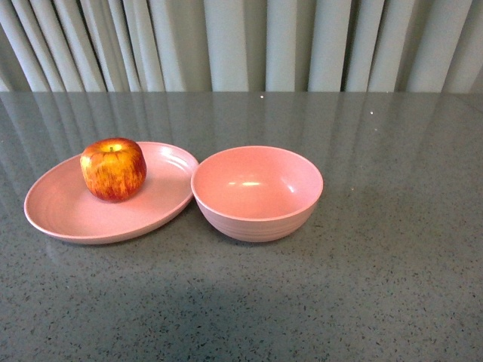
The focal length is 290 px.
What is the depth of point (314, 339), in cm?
22.3
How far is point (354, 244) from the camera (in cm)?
30.2
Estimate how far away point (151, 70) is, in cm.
66.2
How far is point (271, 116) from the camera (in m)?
0.588
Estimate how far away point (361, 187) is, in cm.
38.6
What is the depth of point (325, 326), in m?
0.232
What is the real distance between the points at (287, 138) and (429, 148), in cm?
22.8
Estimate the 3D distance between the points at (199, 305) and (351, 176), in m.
0.272
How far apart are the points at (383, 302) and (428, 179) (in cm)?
23.1
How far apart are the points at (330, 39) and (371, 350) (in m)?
0.584
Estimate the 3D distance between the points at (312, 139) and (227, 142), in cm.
14.5
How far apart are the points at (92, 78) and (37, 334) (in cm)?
62.1
